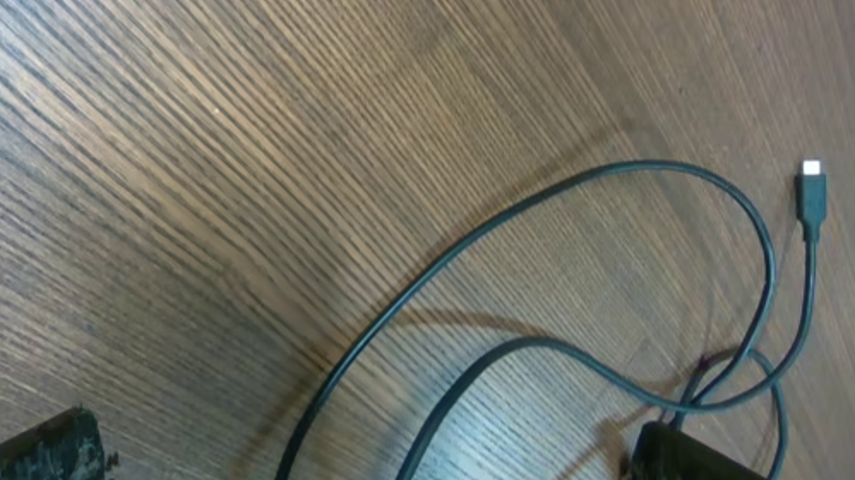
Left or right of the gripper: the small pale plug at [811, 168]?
right
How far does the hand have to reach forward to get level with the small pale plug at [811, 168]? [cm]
19.8cm
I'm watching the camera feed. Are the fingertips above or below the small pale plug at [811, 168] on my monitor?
below
